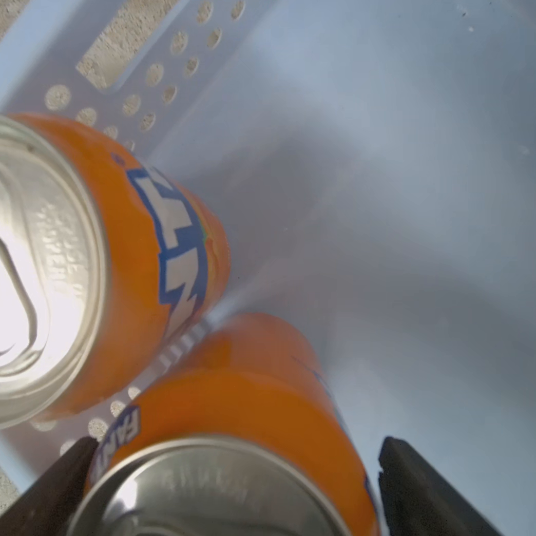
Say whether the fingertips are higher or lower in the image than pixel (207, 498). higher
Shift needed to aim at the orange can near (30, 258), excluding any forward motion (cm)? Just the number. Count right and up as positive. [-3.9, 5.9]
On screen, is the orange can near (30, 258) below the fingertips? no
